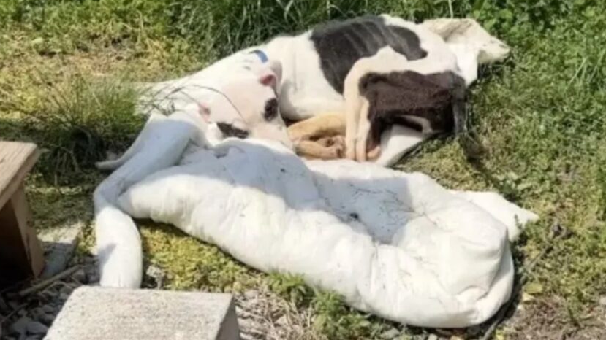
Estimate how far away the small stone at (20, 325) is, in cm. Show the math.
Endpoints: (25, 316), (17, 333)
Actual size ≈ 6.1 cm
Size in the image = sqrt((25 - 17)^2 + (333 - 316)^2) = 19 px
Focal length ≈ 1090 px
Depth = focal length * actual size / size in the image = 1090 * 6.1 / 19 = 349.9 cm
